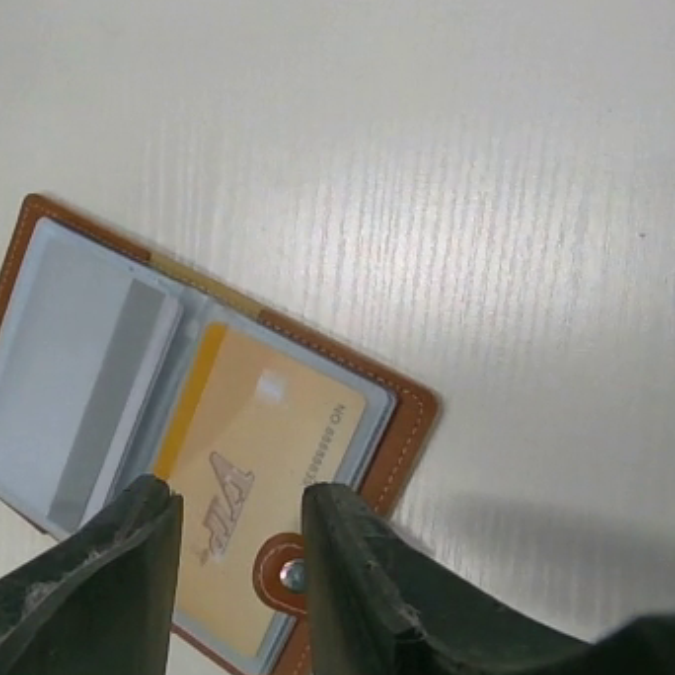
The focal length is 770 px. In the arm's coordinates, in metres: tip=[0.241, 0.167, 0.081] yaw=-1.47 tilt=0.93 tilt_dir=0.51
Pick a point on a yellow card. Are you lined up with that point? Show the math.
Yellow card: pixel (263, 425)
Where the gripper would land if lowered vertically: (358, 463)
Gap right in the picture ~ -0.028 m
Gap up in the picture ~ 0.010 m
Picture right, in the arm's axes = (cos(yaw), sin(yaw)) = (cos(-1.47), sin(-1.47)) = (0.101, -0.995)
Picture up, in the arm's axes = (-sin(yaw), cos(yaw)) = (0.995, 0.101)
Move = gap right * picture right + gap up * picture up = -0.028 * (0.101, -0.995) + 0.010 * (0.995, 0.101) = (0.007, 0.029) m
Goal = tip + move = (0.241, 0.167) + (0.007, 0.029) = (0.248, 0.196) m
Distance to move = sqrt(0.007**2 + 0.029**2) = 0.030 m
Lined up (within 0.02 m)? 0.030 >= 0.02, so no
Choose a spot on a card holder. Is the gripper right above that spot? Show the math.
Card holder: pixel (91, 336)
Where the gripper would land if lowered vertically: (358, 463)
Gap right in the picture ~ -0.089 m
Gap up in the picture ~ 0.036 m
Picture right, in the arm's axes = (cos(yaw), sin(yaw)) = (cos(-1.47), sin(-1.47)) = (0.101, -0.995)
Picture up, in the arm's axes = (-sin(yaw), cos(yaw)) = (0.995, 0.101)
Move = gap right * picture right + gap up * picture up = -0.089 * (0.101, -0.995) + 0.036 * (0.995, 0.101) = (0.027, 0.092) m
Goal = tip + move = (0.241, 0.167) + (0.027, 0.092) = (0.268, 0.259) m
Distance to move = sqrt(0.027**2 + 0.092**2) = 0.096 m
Lined up (within 0.02 m)? 0.096 >= 0.02, so no
